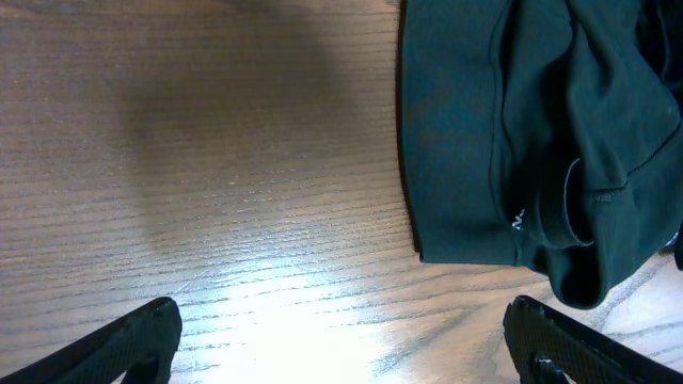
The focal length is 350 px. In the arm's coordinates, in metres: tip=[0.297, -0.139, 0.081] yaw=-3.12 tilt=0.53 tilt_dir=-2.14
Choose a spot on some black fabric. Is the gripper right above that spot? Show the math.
Black fabric: pixel (541, 131)
Spot straight below the gripper: (288, 252)
Gap right in the picture: about 0.150 m
Gap up in the picture: about 0.070 m
Picture right, in the arm's axes = (cos(yaw), sin(yaw)) = (cos(-3.12), sin(-3.12)) = (-1.000, -0.022)
Picture up, in the arm's axes = (-sin(yaw), cos(yaw)) = (0.022, -1.000)
Move = gap right * picture right + gap up * picture up = 0.150 * (-1.000, -0.022) + 0.070 * (0.022, -1.000) = (-0.148, -0.073) m
Goal = tip + move = (0.297, -0.139) + (-0.148, -0.073) = (0.149, -0.212) m
Distance to move = sqrt((-0.148)^2 + (-0.073)^2) = 0.165 m
Lined up (within 0.02 m)? 0.165 >= 0.02, so no
